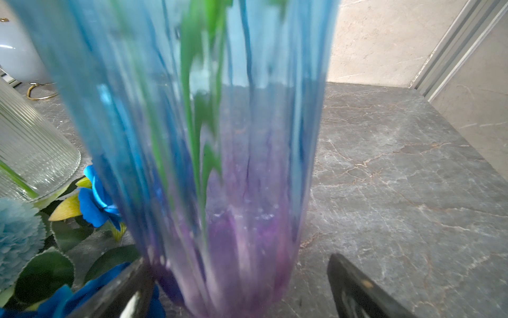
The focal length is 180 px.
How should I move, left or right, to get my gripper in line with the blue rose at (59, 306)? left
